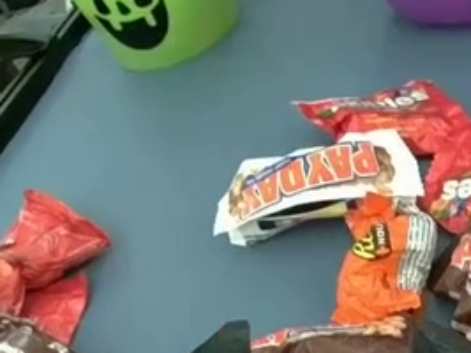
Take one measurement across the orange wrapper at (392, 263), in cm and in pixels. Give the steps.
Actual span ≈ 3.4 cm
Opposite edges: (346, 257), (430, 269)
Span in the image = √((430 - 346)² + (269 - 257)²) = 85 px
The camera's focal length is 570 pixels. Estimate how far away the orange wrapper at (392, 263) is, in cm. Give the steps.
Depth = focal length × actual span / span in the image = 570 × 3.4 / 85 = 22.8 cm
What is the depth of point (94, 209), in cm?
34.6
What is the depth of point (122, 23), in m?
0.418
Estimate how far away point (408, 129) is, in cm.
28.3
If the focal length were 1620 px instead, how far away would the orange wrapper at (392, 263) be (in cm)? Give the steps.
Depth = focal length × actual span / span in the image = 1620 × 3.4 / 85 = 64.8 cm
